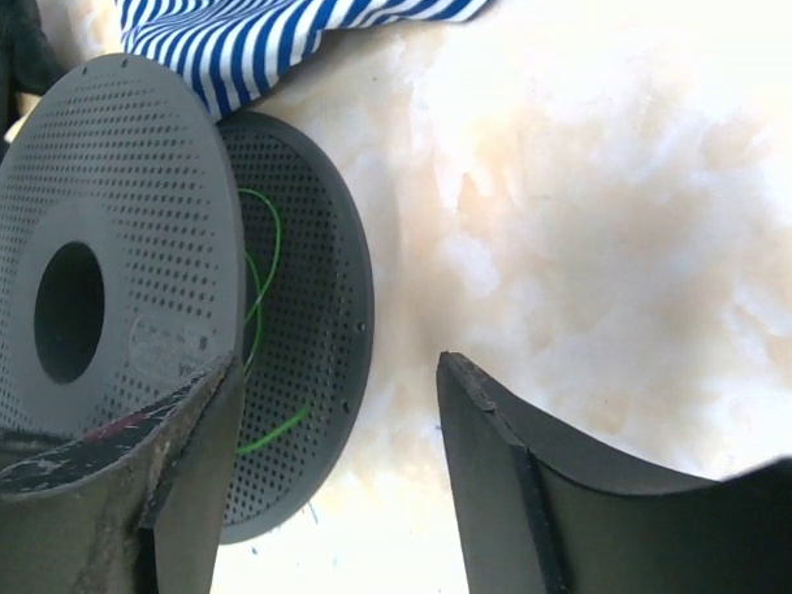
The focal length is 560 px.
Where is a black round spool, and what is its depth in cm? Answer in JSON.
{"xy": [314, 356], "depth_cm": 22.0}
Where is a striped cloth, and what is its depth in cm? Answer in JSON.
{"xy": [229, 25], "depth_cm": 21.7}
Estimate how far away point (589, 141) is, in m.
0.168
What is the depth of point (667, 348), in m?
0.149
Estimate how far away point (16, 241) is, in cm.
24.4
